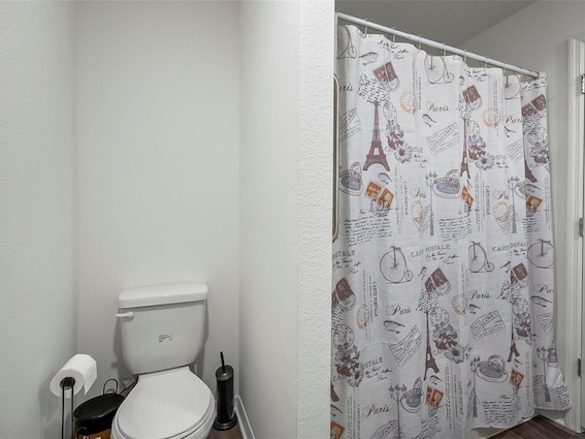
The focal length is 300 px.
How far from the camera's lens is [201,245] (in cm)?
172

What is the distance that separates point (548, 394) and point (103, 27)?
3.10 m

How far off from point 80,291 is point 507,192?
7.57 feet

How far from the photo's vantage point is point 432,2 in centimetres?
181

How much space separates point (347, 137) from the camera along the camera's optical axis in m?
1.22

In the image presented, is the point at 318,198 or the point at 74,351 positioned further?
the point at 74,351

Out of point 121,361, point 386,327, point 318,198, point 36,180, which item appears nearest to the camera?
point 318,198

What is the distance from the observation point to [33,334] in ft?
3.39

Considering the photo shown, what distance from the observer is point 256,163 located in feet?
4.54

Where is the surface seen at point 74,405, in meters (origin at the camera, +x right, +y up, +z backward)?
(-1.05, -0.90, -1.47)

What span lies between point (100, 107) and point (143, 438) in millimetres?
1497

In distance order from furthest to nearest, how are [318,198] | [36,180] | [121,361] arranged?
1. [121,361]
2. [36,180]
3. [318,198]

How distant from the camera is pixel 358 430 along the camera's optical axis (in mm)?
1229

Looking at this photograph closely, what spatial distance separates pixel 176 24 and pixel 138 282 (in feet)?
4.68

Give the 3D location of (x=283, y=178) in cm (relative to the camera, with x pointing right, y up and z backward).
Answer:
(-3, 14, -101)

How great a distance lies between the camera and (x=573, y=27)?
1.59m

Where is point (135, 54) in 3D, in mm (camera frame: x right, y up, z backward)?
(-824, 870, -1588)

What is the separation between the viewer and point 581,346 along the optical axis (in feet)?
5.25

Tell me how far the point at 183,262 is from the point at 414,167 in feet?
4.32

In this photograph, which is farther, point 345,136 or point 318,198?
point 345,136

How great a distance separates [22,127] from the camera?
974 mm

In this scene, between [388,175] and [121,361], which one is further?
[121,361]

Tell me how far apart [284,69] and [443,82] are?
2.88 feet
